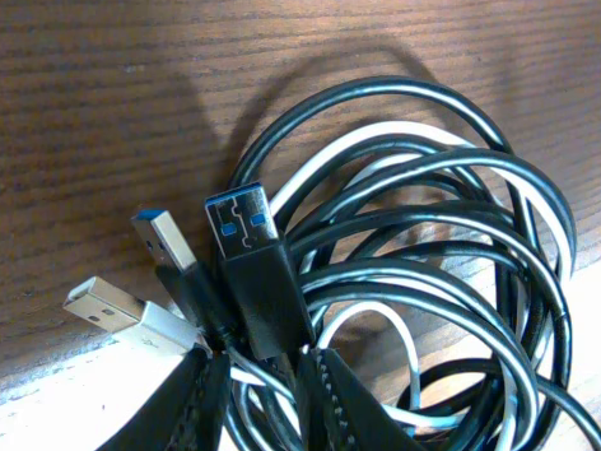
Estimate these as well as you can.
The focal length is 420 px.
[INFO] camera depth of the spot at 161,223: 8cm
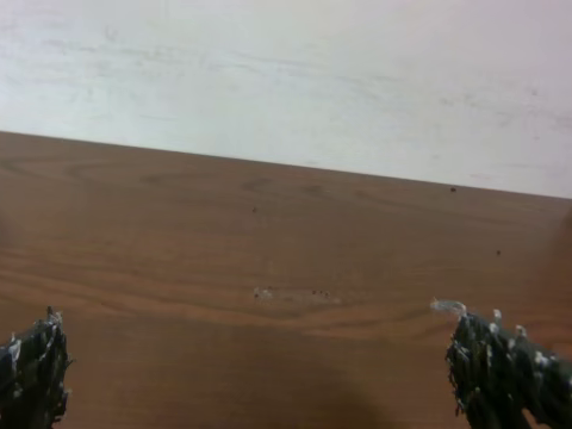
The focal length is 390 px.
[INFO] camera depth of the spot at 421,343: 34cm
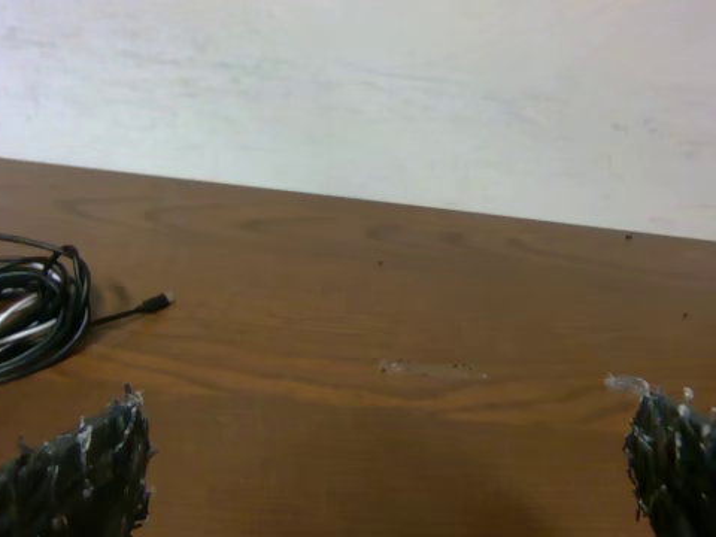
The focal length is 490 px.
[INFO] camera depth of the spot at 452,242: 54cm
